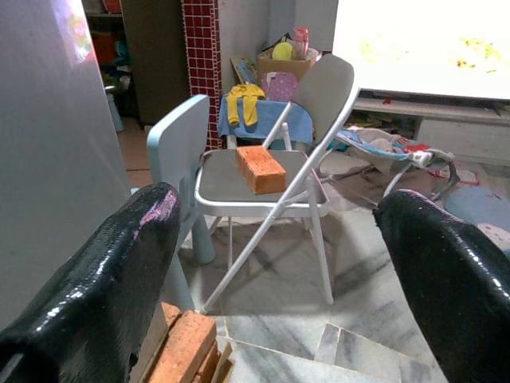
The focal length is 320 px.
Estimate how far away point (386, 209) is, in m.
0.098
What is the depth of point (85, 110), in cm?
44.1
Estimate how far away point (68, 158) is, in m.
0.419
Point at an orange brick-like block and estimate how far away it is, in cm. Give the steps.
Pixel: (263, 171)
Edge pixels: (240, 170), (282, 168)
Size in the image = √((282 − 240)² + (170 − 168)²) = 42 px
Real size ≈ 12.5 cm
Depth = focal length × real size / size in the image = 320 × 12.5 / 42 = 95.2 cm
